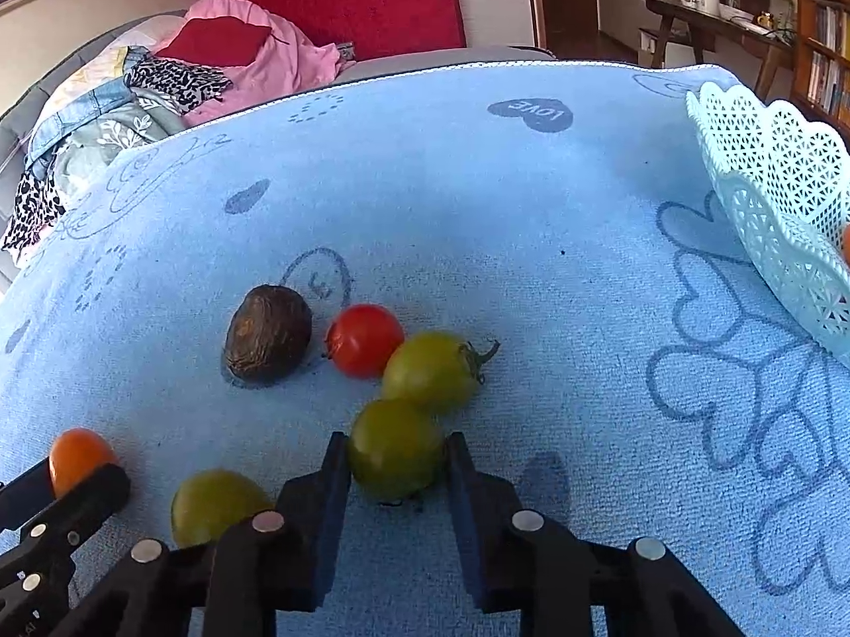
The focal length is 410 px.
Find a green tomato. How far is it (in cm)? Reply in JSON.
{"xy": [394, 448], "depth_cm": 10.9}
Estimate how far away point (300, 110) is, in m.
0.353
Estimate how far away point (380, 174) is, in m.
0.235
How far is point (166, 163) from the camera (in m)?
0.338
